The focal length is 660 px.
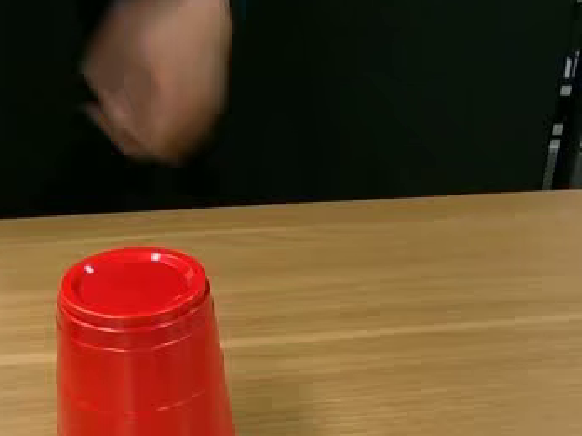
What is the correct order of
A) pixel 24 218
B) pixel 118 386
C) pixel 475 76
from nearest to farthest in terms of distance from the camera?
pixel 118 386, pixel 24 218, pixel 475 76

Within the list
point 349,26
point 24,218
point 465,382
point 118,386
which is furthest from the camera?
point 349,26

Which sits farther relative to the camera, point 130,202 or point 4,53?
point 130,202

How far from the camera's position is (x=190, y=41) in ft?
1.544

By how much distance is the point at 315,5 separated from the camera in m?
0.808

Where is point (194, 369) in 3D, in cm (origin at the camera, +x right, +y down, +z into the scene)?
(-3.9, 6.1, 25.9)

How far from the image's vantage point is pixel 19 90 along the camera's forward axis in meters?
0.593

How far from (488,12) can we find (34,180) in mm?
598

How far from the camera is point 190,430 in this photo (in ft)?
0.862

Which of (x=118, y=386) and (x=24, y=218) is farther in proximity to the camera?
(x=24, y=218)

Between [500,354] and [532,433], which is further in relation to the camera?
[500,354]

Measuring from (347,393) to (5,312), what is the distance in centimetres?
24.9

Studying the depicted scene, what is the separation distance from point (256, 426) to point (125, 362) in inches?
5.38

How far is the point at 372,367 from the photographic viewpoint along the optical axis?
40.6 centimetres

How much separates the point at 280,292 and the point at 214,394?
0.215 m

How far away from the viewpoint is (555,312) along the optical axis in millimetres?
475

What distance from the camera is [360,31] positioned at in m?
0.833

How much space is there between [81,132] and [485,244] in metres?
0.387

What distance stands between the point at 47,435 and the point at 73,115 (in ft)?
1.192

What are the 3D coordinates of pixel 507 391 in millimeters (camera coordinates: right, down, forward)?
(125, 102, 390)

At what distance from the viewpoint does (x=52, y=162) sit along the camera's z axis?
0.626 m

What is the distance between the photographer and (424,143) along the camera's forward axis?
909mm

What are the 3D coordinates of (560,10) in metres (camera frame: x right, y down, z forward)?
(0.345, -0.266, 0.894)
